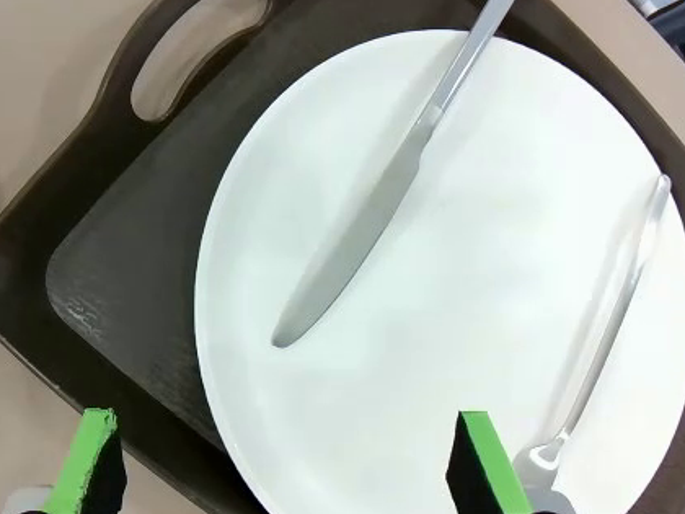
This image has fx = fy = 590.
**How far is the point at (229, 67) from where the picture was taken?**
256 millimetres

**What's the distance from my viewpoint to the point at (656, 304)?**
288 millimetres

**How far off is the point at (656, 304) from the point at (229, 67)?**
248 millimetres

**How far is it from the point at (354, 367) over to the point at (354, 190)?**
76 millimetres

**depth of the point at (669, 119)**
326 millimetres

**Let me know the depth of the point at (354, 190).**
255 millimetres

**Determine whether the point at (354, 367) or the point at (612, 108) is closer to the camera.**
the point at (354, 367)

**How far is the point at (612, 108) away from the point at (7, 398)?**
323 millimetres

